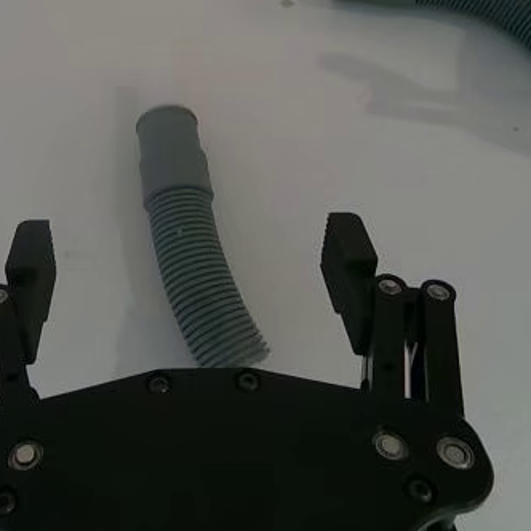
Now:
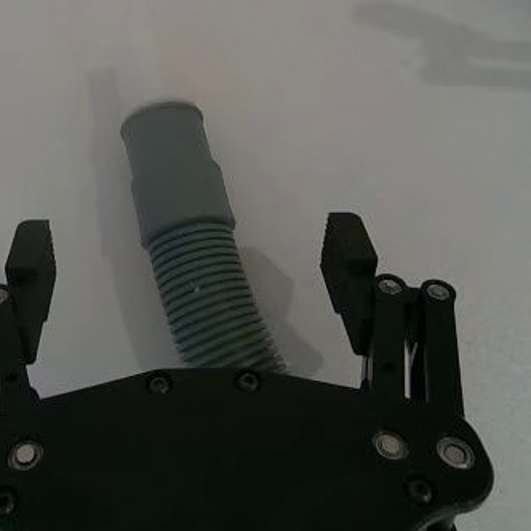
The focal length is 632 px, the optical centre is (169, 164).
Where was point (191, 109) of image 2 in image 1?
[188, 114]
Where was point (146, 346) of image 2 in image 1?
[142, 286]
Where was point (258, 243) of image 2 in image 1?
[232, 220]
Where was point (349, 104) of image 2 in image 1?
[310, 127]
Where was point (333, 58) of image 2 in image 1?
[301, 93]
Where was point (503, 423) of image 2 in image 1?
hidden
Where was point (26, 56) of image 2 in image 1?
[69, 77]
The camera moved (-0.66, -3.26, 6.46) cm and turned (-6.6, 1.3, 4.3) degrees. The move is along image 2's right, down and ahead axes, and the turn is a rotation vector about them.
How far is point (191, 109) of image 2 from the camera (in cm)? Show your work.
Match in image 1: (188, 114)
Lens distortion: small
With the camera's turn undone = (188, 114) rotated by (6.6, -1.3, -4.3) degrees = (167, 39)
Shift in y = 39 - 109 = -70 px
Pixels from centre = 39 - 164 = -125 px
Depth = (focal length * move down - pixels from centre * move ahead) / shift = (632 * (-3.26) - (-125) * 6.46) / (-70) = (-2060.32 - (-807.5)) / (-70) = -1252.82 / (-70) = 17.9 cm
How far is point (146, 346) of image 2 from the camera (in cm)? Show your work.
Match in image 1: (142, 286)
Lens distortion: small
With the camera's turn undone = (142, 286) rotated by (6.6, -1.3, -4.3) degrees = (135, 214)
Shift in y = 214 - 346 = -132 px
Pixels from centre = 214 - 164 = 50 px
Depth = (focal length * move down - pixels from centre * move ahead) / shift = (632 * (-3.26) - 50 * 6.46) / (-132) = (-2060.32 - 323) / (-132) = -2383.32 / (-132) = 18.1 cm
